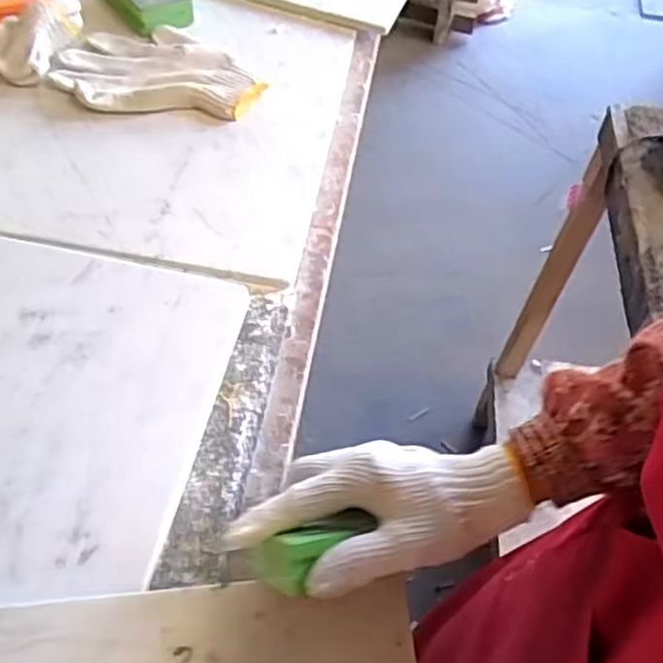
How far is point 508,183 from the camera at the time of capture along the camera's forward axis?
2031 mm

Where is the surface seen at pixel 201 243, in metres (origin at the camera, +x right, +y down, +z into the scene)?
(-0.103, -0.071, 0.584)

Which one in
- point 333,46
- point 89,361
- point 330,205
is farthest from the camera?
point 333,46

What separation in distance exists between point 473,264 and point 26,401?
1451mm

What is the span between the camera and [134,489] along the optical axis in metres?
0.46

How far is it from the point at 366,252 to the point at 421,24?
101.2 centimetres

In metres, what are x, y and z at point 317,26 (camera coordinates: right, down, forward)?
(-0.015, -0.326, 0.780)

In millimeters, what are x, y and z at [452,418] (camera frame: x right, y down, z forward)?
(249, 178, 1480)

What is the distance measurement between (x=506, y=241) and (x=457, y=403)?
1.905 feet

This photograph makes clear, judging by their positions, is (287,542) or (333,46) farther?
(333,46)

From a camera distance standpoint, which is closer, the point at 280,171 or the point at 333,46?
the point at 280,171

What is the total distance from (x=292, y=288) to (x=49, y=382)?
0.19 m

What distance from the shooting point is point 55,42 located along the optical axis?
69.5 centimetres

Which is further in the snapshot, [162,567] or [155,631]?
[162,567]

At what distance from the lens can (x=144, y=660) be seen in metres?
0.39

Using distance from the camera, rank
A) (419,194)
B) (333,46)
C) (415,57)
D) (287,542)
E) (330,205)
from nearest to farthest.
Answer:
(287,542), (330,205), (333,46), (419,194), (415,57)

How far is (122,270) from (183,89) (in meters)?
0.22

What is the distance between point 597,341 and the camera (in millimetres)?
1942

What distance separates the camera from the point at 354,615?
1.338 ft

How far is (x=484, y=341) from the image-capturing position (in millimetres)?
1644

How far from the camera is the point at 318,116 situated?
0.69m

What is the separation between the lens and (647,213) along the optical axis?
0.75 m

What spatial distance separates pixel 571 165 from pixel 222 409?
186.0 cm
